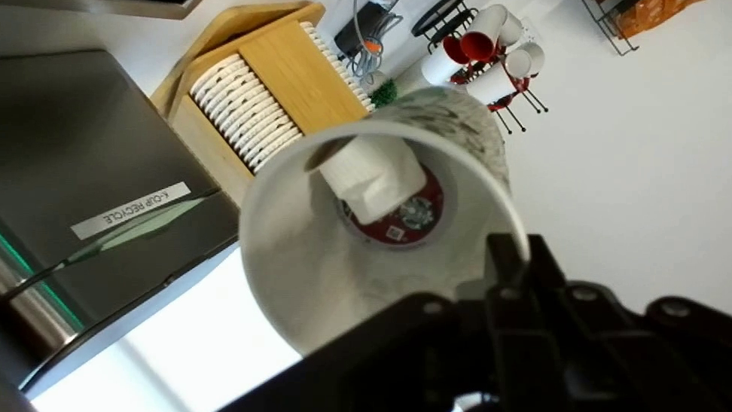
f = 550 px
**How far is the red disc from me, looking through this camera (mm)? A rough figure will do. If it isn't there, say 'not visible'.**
225

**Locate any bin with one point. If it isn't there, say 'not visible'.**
(25, 141)

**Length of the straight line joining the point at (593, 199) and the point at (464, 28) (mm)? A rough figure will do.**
881

